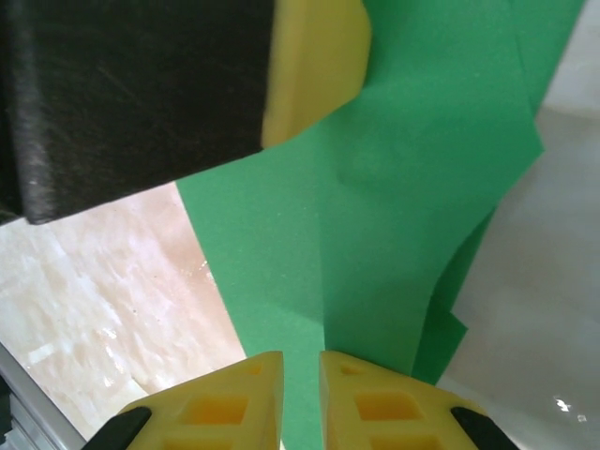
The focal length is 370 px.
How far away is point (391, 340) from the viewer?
92 millimetres

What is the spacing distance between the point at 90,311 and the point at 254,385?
0.147 meters

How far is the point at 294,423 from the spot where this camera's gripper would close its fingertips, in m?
0.041

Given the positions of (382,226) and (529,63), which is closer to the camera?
(529,63)

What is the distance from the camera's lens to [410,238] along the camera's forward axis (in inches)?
3.41

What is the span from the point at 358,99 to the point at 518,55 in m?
0.033

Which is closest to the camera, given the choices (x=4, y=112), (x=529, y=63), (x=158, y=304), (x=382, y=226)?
(x=4, y=112)

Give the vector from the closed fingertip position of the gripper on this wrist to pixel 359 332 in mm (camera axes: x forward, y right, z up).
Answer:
(3, 15, 8)

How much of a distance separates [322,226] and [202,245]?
0.049 meters

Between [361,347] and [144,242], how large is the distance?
0.312 feet

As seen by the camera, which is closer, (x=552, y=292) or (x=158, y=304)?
(x=552, y=292)

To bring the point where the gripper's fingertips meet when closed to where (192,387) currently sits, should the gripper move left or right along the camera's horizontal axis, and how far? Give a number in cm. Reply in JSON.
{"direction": "left", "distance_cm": 2.2}

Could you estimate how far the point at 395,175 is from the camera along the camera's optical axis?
8.5 centimetres

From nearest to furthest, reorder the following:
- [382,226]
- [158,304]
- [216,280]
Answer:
[382,226] → [216,280] → [158,304]

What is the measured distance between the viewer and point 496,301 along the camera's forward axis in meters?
0.081

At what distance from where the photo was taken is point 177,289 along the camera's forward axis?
5.53 inches

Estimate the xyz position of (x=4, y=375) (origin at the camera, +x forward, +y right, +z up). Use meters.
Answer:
(0.281, -0.228, -0.113)

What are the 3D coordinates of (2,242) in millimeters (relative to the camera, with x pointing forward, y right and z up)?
(225, -184, -8)

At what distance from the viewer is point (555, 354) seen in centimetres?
7.7

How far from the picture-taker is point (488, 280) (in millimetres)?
81

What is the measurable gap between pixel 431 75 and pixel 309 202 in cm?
4.2

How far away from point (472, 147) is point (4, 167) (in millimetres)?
80

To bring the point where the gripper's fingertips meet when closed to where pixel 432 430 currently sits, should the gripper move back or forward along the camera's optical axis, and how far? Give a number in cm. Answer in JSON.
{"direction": "back", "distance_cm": 3.6}

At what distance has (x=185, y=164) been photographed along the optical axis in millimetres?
49

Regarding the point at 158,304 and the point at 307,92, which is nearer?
the point at 307,92

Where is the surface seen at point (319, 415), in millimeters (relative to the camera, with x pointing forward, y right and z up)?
(115, 6, -59)

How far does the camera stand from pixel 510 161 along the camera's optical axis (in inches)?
2.89
